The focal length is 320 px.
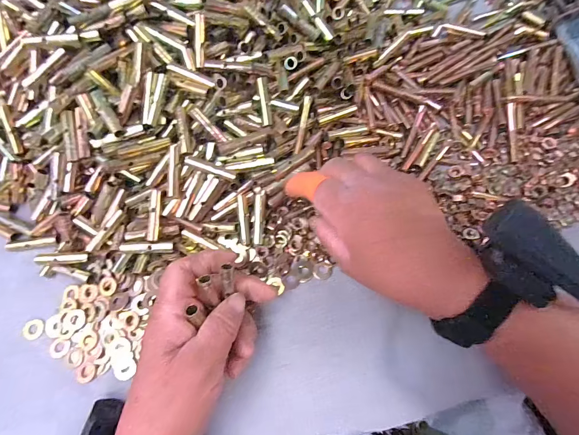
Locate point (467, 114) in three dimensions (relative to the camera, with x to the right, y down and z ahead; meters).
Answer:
(0.178, -0.103, 0.323)

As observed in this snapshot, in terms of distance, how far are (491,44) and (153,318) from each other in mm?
402

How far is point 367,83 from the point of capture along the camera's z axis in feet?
1.025

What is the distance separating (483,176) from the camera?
30.5 cm

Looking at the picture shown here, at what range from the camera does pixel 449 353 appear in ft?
0.828

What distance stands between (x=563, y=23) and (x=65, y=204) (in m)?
0.522

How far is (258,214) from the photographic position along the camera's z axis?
280 mm

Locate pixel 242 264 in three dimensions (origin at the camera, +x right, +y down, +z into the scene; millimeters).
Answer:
(-41, 41, 281)

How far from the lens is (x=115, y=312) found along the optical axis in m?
0.273

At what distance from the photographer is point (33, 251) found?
300 millimetres

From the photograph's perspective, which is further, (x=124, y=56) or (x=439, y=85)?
(x=439, y=85)

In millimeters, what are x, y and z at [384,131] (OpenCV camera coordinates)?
(92, -84, 315)

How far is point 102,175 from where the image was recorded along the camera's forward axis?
0.288m

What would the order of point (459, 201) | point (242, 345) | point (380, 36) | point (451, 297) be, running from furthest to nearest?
point (380, 36)
point (459, 201)
point (242, 345)
point (451, 297)

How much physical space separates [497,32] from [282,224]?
0.301 meters

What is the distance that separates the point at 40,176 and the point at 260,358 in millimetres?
248

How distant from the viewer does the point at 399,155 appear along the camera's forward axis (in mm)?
314

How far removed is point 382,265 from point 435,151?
15.1 centimetres

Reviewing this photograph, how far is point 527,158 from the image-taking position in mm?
307

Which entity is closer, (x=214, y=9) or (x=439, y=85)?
(x=214, y=9)

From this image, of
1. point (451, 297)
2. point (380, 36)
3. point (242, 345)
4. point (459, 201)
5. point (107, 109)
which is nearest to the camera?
point (451, 297)

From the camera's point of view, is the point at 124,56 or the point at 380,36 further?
the point at 380,36

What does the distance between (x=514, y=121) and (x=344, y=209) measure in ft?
0.707
